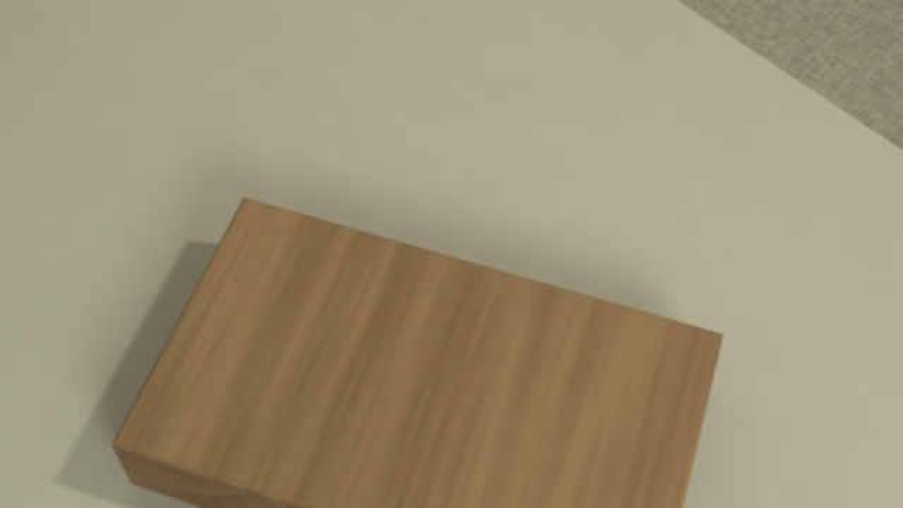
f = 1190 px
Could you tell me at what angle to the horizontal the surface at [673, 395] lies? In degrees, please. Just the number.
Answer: 0
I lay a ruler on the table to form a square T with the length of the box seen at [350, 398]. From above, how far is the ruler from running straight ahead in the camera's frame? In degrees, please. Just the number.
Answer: 18
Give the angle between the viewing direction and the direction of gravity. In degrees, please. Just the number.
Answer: 34
